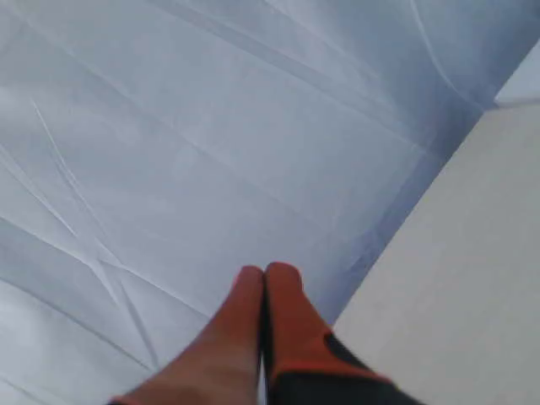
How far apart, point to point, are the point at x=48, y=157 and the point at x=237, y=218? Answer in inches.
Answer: About 13.1 inches.
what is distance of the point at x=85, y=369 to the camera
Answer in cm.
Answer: About 76.1 centimetres.
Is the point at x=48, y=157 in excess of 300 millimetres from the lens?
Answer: Yes.
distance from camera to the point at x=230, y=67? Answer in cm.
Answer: About 69.4 centimetres.
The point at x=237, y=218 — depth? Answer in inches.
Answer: About 28.8 inches.
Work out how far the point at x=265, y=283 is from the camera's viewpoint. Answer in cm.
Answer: About 10.2 centimetres.
